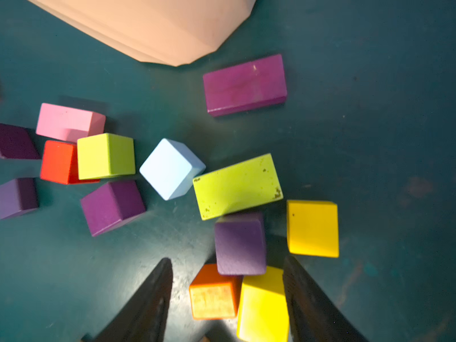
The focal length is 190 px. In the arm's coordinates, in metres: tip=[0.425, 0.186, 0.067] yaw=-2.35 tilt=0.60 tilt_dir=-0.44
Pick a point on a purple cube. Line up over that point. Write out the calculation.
Purple cube: at (239, 232)
Where the gripper would land: (232, 253)
Gap right in the picture ≈ 0.004 m
Gap up in the picture ≈ 0.013 m
Picture right, in the arm's axes = (cos(yaw), sin(yaw)) = (cos(-2.35), sin(-2.35)) = (-0.703, -0.711)
Picture up, in the arm's axes = (-sin(yaw), cos(yaw)) = (0.711, -0.703)
Move = gap right × picture right + gap up × picture up = 0.004 × (-0.703, -0.711) + 0.013 × (0.711, -0.703) = (0.006, -0.012) m
Target = tip + move = (0.425, 0.186) + (0.006, -0.012) = (0.431, 0.174) m
Distance to move = √(0.006² + (-0.012)²) = 0.013 m
Lined up before moving (within 0.02 m)? 0.013 < 0.02, so yes
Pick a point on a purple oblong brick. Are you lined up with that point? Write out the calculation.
Purple oblong brick: at (249, 86)
Where the gripper would land: (232, 253)
Gap right in the picture ≈ 0.010 m
Gap up in the picture ≈ 0.104 m
Picture right, in the arm's axes = (cos(yaw), sin(yaw)) = (cos(-2.35), sin(-2.35)) = (-0.703, -0.711)
Picture up, in the arm's axes = (-sin(yaw), cos(yaw)) = (0.711, -0.703)
Move = gap right × picture right + gap up × picture up = 0.010 × (-0.703, -0.711) + 0.104 × (0.711, -0.703) = (0.067, -0.080) m
Target = tip + move = (0.425, 0.186) + (0.067, -0.080) = (0.492, 0.106) m
Distance to move = √(0.067² + (-0.080)²) = 0.104 m
Lined up (within 0.02 m)? 0.104 ≥ 0.02, so no
